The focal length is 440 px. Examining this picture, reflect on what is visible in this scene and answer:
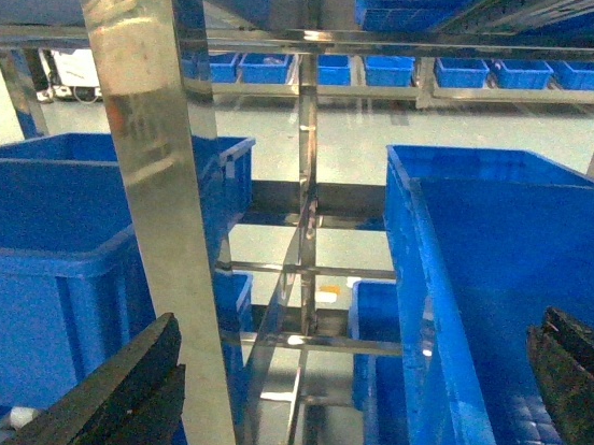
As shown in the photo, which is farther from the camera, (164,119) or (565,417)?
(164,119)

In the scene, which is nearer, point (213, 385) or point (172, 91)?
point (172, 91)

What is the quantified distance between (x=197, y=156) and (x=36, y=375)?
0.33 m

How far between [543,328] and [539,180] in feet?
2.92

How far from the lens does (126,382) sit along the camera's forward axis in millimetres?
80

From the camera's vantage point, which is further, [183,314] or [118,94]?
[183,314]

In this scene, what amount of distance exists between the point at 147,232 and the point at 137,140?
0.162ft

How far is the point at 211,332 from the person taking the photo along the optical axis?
0.26 m

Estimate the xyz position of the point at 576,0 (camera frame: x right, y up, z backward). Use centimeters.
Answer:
(14.3, 11.4, -21.3)

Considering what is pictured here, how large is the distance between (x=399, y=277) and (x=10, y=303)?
0.39 meters

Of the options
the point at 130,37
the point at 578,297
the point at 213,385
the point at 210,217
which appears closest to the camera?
the point at 130,37

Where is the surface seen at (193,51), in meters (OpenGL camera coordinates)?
(-0.044, 0.074, -0.188)

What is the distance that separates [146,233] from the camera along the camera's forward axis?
223 millimetres

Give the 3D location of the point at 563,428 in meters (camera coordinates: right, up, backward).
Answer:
(0.055, -0.043, -0.087)

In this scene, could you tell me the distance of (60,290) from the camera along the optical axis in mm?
367

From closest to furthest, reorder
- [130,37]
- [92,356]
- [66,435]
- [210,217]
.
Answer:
[66,435]
[130,37]
[210,217]
[92,356]

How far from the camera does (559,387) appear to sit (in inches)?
3.46

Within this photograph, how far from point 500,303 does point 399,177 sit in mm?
225

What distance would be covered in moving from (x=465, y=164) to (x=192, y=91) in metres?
0.87

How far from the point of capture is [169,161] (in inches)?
7.90

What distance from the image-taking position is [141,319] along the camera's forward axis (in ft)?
1.44

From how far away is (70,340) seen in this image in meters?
0.39

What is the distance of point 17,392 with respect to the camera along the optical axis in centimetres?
42.3
